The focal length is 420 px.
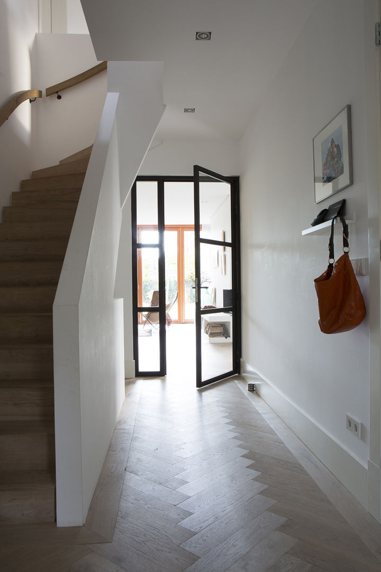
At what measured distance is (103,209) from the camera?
8.61 ft

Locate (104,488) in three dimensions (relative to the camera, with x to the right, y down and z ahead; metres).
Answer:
(-0.46, 1.09, 2.25)

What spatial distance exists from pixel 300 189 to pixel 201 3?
1.30 m

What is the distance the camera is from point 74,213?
3303mm

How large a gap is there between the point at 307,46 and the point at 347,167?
1108 millimetres

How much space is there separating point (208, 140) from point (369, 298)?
3637mm

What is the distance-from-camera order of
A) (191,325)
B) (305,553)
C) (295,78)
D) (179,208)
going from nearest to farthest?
(305,553)
(295,78)
(179,208)
(191,325)

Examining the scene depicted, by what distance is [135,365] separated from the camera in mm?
4988

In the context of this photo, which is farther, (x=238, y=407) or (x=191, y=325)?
(x=191, y=325)

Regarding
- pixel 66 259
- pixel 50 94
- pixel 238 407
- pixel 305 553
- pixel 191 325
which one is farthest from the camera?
pixel 191 325

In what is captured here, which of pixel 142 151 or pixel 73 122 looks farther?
pixel 73 122

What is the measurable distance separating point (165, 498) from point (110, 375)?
1.06m

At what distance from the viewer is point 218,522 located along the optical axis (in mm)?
1897

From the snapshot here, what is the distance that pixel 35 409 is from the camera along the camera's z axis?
221 centimetres

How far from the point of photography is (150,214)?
5.12m

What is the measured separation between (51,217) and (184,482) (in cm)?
220

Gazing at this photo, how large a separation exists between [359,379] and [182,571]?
119cm

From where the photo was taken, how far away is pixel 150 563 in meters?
1.63

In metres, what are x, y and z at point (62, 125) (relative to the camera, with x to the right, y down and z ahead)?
(-1.44, -1.80, 4.70)

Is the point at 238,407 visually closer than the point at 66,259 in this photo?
No

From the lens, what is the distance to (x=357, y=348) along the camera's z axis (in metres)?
2.11

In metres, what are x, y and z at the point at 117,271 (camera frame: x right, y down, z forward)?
(-0.73, -0.14, 4.18)

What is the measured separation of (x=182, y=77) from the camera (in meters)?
3.44
